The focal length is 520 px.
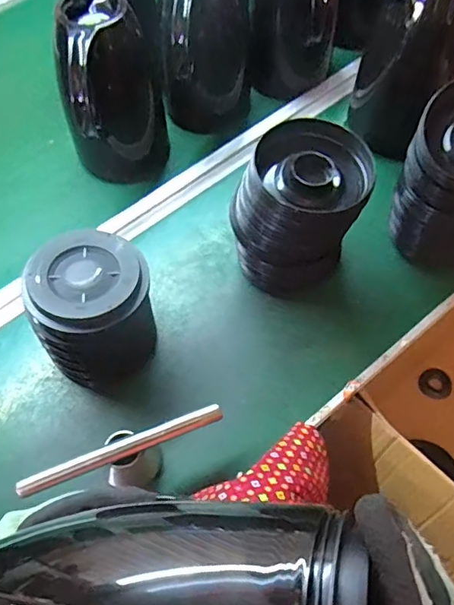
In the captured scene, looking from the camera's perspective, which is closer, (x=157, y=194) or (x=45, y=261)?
(x=45, y=261)

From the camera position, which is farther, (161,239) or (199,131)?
(199,131)

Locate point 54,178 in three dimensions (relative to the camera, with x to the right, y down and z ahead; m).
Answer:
(-0.244, -0.172, 0.755)

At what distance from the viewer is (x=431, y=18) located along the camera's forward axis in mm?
640

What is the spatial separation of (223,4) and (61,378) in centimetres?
50.3

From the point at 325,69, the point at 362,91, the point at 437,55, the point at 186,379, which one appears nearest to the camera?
the point at 186,379

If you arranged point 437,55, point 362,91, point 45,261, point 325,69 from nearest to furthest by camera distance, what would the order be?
point 45,261
point 437,55
point 362,91
point 325,69

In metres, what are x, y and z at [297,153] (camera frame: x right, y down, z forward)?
(0.073, -0.151, 0.558)

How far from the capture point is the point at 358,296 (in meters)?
0.64

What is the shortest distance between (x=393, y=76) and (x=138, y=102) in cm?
32.4

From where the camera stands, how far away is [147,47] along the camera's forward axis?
676 millimetres

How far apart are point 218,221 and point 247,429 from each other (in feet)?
0.95

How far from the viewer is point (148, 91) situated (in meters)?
0.70

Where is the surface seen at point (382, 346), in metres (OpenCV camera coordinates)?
(0.179, 0.052, 0.601)

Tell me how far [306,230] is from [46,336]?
28.7 cm

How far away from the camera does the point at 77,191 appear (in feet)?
2.45

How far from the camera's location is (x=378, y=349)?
60.0 centimetres

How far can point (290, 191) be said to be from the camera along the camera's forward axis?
557mm

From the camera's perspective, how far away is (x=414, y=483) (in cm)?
57.3

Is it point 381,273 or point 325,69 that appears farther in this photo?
point 325,69

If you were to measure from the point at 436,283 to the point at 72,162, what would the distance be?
0.52 metres

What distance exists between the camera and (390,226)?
2.259ft
